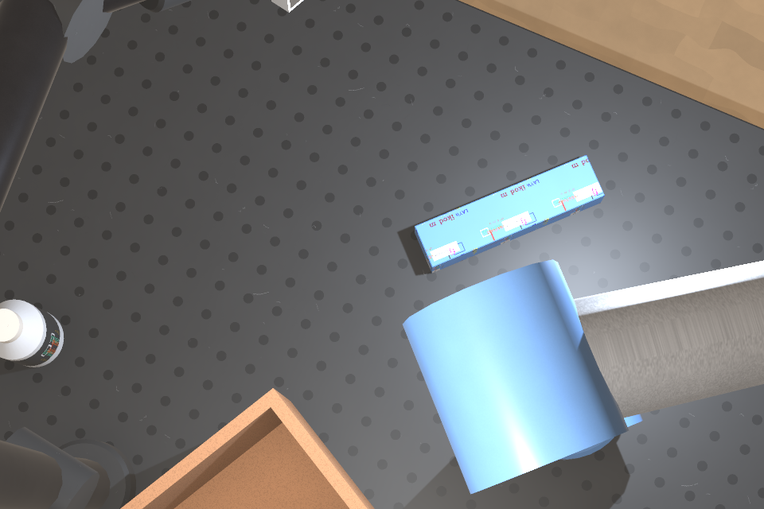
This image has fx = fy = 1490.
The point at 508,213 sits 1.4m from the camera.
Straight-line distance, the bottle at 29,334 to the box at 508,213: 0.5m.
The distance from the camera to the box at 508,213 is 1.4m.
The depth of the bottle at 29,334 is 1.4m.
